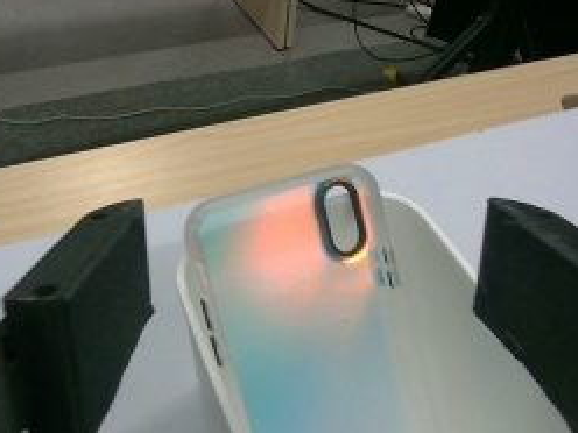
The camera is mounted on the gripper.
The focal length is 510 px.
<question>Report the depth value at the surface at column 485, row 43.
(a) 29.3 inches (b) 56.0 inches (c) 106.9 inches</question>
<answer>(b)</answer>
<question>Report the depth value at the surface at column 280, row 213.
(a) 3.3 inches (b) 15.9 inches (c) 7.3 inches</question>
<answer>(c)</answer>
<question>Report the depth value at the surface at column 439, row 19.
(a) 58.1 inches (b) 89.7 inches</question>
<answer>(a)</answer>
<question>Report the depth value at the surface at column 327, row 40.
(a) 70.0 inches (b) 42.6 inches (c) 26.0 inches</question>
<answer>(a)</answer>
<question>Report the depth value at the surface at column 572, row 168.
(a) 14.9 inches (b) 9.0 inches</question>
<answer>(a)</answer>
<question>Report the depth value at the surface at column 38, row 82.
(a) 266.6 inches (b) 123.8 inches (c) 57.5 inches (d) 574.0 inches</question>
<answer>(c)</answer>
